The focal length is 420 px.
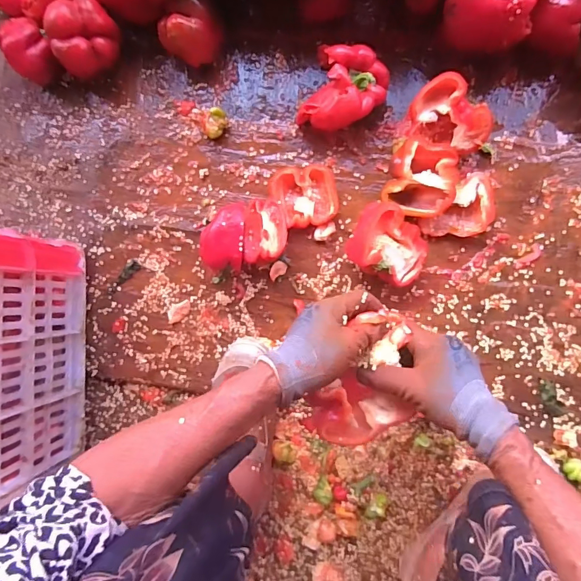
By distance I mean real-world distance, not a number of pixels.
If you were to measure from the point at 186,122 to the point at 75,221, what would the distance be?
0.219m

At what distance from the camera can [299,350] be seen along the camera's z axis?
37.3 centimetres

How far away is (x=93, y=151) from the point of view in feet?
2.055

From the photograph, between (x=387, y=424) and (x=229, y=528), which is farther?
(x=387, y=424)

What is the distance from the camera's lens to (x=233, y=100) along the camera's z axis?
59.9 cm

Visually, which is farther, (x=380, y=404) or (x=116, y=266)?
(x=116, y=266)

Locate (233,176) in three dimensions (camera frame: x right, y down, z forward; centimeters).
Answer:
(-8.1, -16.3, 59.3)

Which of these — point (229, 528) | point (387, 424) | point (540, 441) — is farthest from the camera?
point (540, 441)

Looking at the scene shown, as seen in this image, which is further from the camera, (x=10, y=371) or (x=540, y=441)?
(x=540, y=441)

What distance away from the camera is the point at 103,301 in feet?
1.989

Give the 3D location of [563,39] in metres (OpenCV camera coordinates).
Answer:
(0.334, -0.307, 0.503)

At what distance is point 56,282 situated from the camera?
54.6cm

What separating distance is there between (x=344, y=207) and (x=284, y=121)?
0.152m

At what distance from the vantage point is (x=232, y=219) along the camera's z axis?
0.502 metres

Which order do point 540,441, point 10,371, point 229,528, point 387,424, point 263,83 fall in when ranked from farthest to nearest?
point 263,83, point 540,441, point 10,371, point 387,424, point 229,528

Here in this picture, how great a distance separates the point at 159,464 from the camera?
320mm

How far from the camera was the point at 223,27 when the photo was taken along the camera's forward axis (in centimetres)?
57.9

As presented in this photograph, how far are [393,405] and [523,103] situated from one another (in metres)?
0.441

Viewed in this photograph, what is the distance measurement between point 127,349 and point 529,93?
0.651 metres

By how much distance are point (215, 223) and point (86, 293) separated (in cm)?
23.4

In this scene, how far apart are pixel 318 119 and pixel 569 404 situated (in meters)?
0.480

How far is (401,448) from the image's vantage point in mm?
563

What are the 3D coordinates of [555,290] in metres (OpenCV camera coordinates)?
(0.342, 0.000, 0.537)
